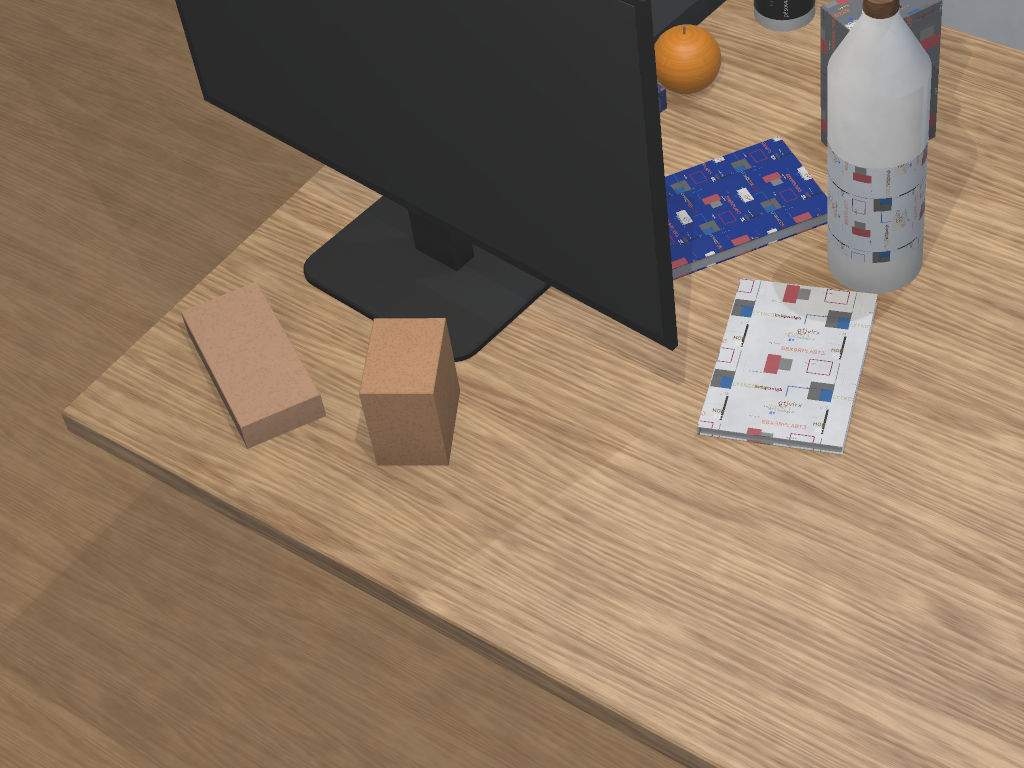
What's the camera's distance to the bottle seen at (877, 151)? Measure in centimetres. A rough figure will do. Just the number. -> 175
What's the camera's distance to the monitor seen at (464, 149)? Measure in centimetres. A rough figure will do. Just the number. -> 178
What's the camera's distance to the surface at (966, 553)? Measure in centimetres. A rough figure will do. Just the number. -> 167
